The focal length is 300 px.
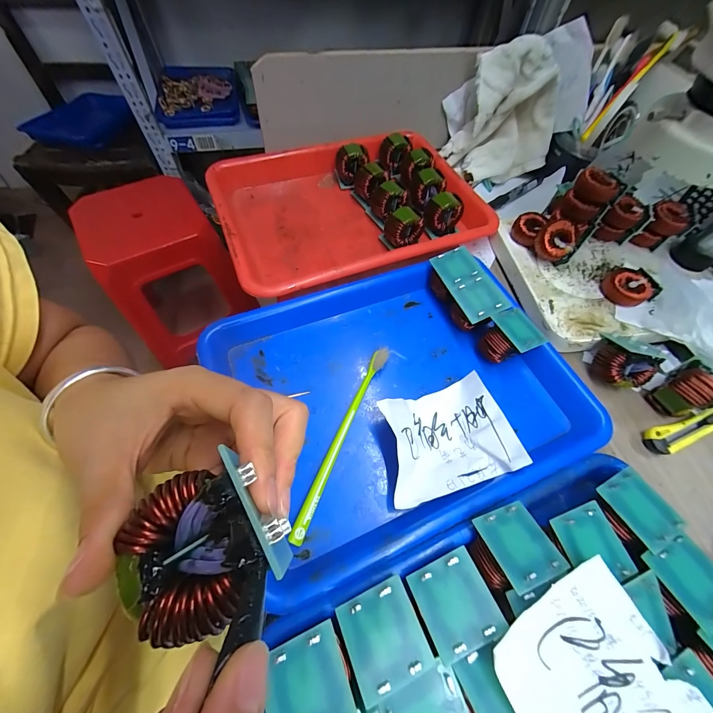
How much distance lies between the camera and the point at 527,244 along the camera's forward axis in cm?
38.8

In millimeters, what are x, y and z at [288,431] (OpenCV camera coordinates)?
(-32, 35, 143)

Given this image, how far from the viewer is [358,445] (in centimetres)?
28.1

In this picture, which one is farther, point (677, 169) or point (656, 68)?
point (656, 68)

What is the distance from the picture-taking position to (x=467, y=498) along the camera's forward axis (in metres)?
0.24

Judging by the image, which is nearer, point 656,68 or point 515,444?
point 515,444

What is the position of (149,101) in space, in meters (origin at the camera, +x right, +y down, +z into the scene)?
(-0.669, -0.826, 0.980)

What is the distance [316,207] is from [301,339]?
0.778ft

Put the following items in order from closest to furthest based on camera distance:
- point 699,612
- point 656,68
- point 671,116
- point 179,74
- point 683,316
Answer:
point 699,612 < point 671,116 < point 683,316 < point 656,68 < point 179,74

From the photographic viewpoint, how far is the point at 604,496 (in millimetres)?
229

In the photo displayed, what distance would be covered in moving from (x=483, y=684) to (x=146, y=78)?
1.55m

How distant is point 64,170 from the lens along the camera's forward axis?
3.330ft

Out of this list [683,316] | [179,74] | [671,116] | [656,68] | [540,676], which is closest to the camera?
[540,676]

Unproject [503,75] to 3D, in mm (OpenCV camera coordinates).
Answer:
(202, -385, 415)

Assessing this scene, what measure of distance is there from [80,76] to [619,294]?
170.8cm

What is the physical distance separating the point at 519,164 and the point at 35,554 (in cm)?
67.8

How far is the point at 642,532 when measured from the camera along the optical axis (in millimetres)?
215

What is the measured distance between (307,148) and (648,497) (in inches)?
22.04

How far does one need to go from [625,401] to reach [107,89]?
1687 millimetres

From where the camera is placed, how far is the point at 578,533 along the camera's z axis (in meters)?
0.21

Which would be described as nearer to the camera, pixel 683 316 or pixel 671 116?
pixel 671 116

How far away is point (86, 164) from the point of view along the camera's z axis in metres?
1.01

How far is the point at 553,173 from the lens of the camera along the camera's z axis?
49.1 cm
